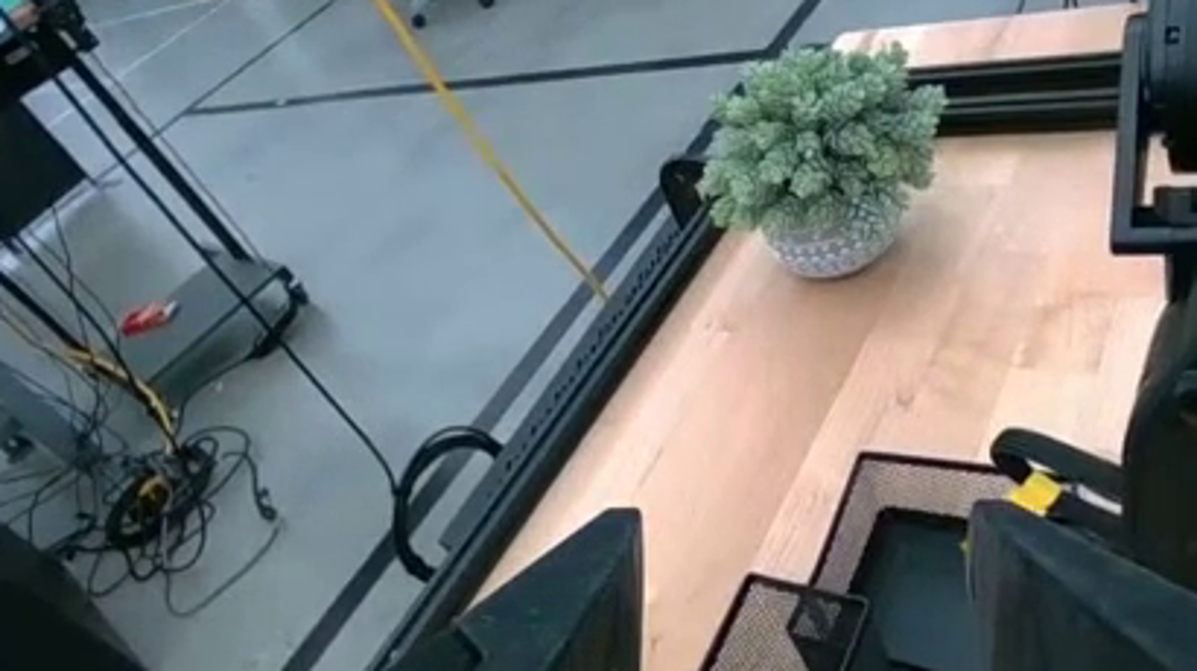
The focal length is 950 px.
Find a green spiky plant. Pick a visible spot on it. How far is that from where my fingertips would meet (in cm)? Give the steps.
Where the fingertips would meet: at (804, 533), depth ≈ 11.0 cm
Green spiky plant: at (830, 123), depth ≈ 56.6 cm
Forward = object depth − fingertip depth = 56.6 − 11.0 = 45.6 cm
Right of the fingertips ≈ 5.8 cm
Down from the fingertips ≈ -16.6 cm
Straight-line distance = √(forward² + right² + down²) = √(45.6² + 5.8² + (-16.6)²) = 48.9 cm
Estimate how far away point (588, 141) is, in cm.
299.6
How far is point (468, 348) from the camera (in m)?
2.381
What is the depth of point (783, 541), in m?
0.506
